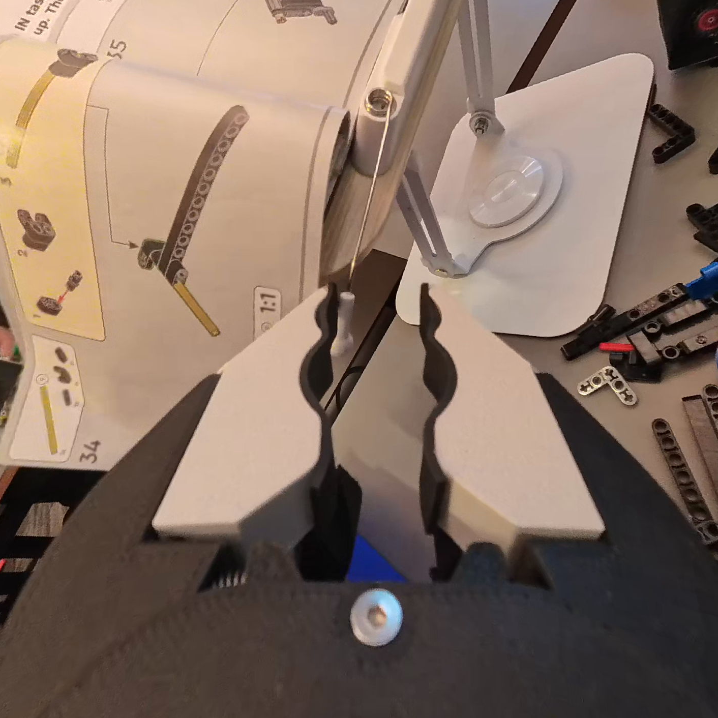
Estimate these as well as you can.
How far back from the lens is pixel (513, 512)?
(a) 2.6 inches
(b) 0.2 inches
(c) 1.2 inches
(d) 0.5 inches
(a) 2.6 inches
How far back from the lens is pixel (201, 458)?
(a) 5.4 inches
(b) 3.0 inches
(b) 3.0 inches
How far back from the lens is the grey table at (599, 8)?
(a) 7.6 inches
(b) 12.3 inches
(c) 32.0 inches
(d) 19.8 inches
(b) 12.3 inches
How far back from the lens is the white stand at (531, 193)?
(a) 42.7 inches
(b) 5.8 inches
(c) 22.0 inches
(d) 11.3 inches
(d) 11.3 inches
How far back from the lens is pixel (715, 417)?
(a) 7.3 inches
(b) 12.1 inches
(c) 4.4 inches
(a) 7.3 inches
How far back from the lens is pixel (501, 300)?
(a) 11.3 inches
(b) 40.4 inches
(c) 21.3 inches
(d) 5.9 inches
(a) 11.3 inches
